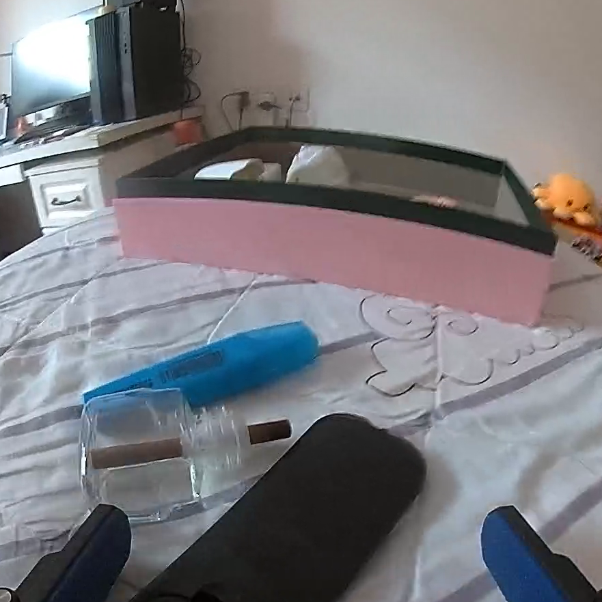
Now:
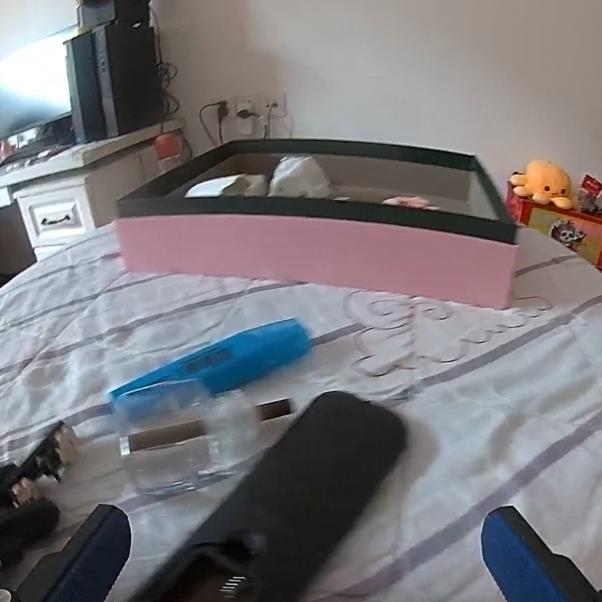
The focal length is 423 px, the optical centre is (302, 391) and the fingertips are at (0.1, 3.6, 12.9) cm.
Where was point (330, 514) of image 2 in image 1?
[326, 566]
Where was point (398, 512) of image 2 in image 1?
[408, 566]
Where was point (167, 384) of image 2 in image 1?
[143, 391]
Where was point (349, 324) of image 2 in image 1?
[363, 333]
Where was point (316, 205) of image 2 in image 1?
[334, 196]
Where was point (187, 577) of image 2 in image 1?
out of view
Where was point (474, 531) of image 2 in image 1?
[494, 593]
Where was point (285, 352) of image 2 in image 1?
[287, 360]
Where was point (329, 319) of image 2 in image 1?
[341, 325]
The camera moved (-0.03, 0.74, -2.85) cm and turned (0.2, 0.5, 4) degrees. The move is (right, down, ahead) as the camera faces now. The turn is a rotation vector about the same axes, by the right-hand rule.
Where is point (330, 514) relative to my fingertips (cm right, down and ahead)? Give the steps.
In image 1: (326, 566)
Lens distortion: too large to triangulate
Depth by eye ≈ 14.0 cm
Right of the camera = (x − centre x) × depth ÷ focal length = (330 − 302) × 14.0 ÷ 423 = 0.9 cm
Down from the camera = (y − centre y) × depth ÷ focal length = (514 − 391) × 14.0 ÷ 423 = 4.1 cm
Offset = (right, down, depth) − fingertips = (0.9, 4.1, 14.0) − (0.1, 3.6, 12.9) = (0.8, 0.5, 1.1) cm
Between the fingers? maybe
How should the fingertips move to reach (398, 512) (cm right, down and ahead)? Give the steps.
In image 1: (408, 566)
Lens distortion: too large to triangulate
Depth by eye ≈ 14.5 cm
Right of the camera ≈ 3.5 cm
Down from the camera ≈ 4.4 cm
Offset = (right, down, depth) − fingertips = (3.5, 4.4, 14.5) − (0.1, 3.6, 12.9) = (3.4, 0.8, 1.6) cm
Between the fingers? maybe
